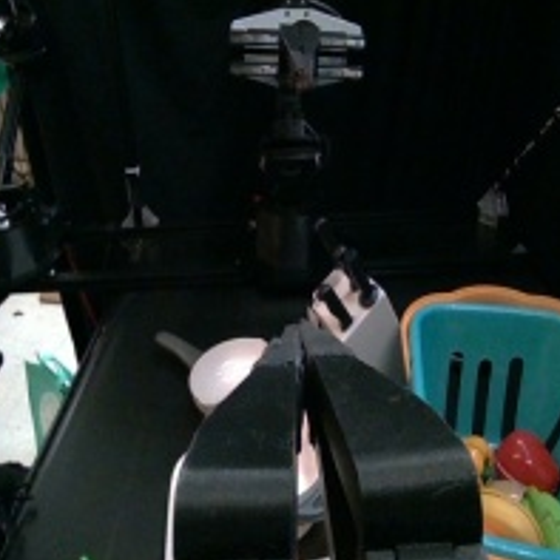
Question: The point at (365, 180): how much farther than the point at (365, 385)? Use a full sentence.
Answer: Compared with the point at (365, 385), the point at (365, 180) is farther from the lens by 0.891 m.

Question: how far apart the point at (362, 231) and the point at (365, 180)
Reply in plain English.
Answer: Straight-line distance, the point at (362, 231) to the point at (365, 180): 0.093 m.

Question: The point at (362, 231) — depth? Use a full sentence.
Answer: The image puts the point at (362, 231) at a depth of 0.961 m.

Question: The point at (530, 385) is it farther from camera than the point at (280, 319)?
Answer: No

